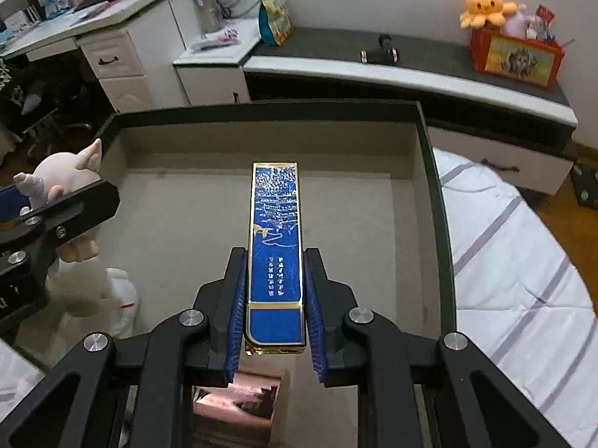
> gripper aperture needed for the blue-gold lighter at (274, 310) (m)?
0.018 m
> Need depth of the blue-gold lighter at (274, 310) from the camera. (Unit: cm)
9.3 cm
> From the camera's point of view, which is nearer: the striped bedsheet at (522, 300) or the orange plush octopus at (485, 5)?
the striped bedsheet
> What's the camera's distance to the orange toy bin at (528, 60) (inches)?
28.7 in
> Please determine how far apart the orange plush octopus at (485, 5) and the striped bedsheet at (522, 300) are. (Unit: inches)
38.7 in
